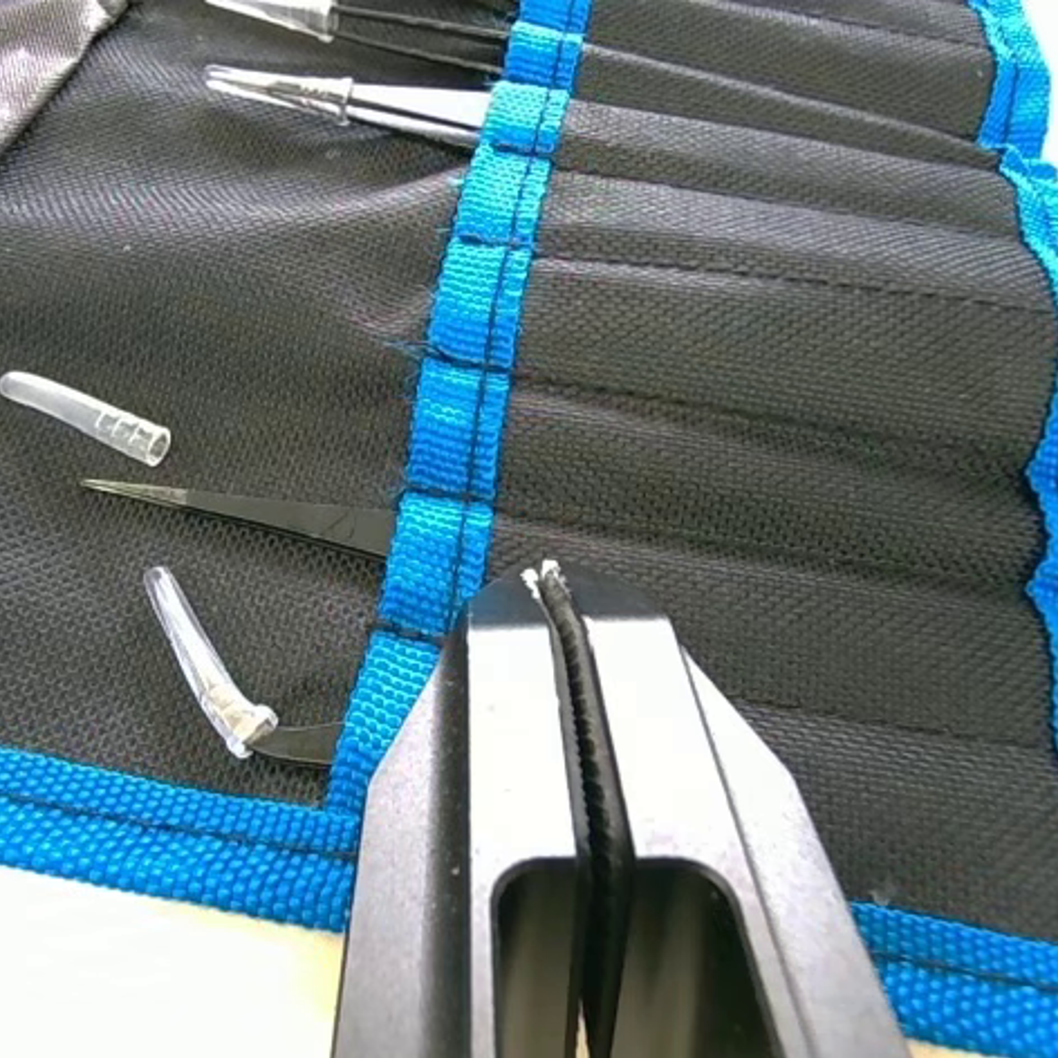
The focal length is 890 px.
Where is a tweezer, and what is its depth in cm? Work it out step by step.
Location: (449, 117)
Endpoints: (229, 95), (483, 119)
Span in the image = sqrt((483 - 229)^2 + (119 - 95)^2) = 255 px
Physical span: about 4.2 cm
Depth = focal length * physical span / span in the image = 890 * 4.2 / 255 = 14.7 cm
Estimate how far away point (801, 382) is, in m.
0.11
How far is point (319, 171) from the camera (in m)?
0.14
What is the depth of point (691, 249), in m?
0.12
